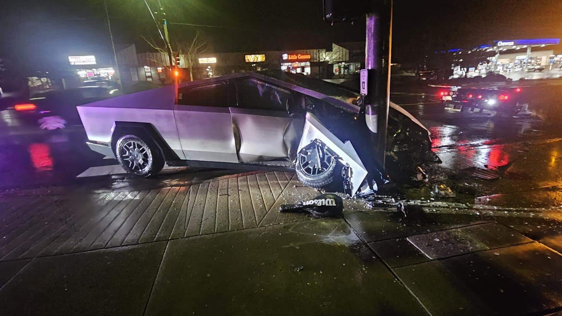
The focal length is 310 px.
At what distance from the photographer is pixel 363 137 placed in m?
4.61

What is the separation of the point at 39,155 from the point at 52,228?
5044 mm

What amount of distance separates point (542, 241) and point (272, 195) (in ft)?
10.2

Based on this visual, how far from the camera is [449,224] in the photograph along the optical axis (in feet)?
11.5

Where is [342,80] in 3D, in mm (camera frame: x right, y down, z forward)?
(6356, -8085, 32250)

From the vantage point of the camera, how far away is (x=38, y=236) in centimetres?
364

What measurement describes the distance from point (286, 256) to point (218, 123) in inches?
99.0

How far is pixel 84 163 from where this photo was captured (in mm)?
6785

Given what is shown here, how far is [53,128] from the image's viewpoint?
9.74 m

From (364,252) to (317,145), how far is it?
177cm

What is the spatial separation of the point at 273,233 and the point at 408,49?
3869 cm

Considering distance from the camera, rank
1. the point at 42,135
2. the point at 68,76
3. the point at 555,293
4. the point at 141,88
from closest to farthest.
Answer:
1. the point at 555,293
2. the point at 42,135
3. the point at 141,88
4. the point at 68,76

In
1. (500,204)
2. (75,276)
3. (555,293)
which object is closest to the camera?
(555,293)

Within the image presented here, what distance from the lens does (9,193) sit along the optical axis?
5.09 m

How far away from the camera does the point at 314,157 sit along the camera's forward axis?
4523 millimetres

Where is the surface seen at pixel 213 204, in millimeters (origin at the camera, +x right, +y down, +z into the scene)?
(-953, 652, 4375)

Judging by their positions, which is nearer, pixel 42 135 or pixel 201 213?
pixel 201 213

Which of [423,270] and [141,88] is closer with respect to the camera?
[423,270]

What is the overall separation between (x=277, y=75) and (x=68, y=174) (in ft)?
14.9

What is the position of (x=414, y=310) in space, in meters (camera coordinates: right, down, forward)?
(0.98, 1.12, 2.29)

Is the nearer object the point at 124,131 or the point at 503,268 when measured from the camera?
the point at 503,268

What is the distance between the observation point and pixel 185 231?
143 inches

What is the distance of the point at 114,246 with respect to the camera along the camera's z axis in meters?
3.36
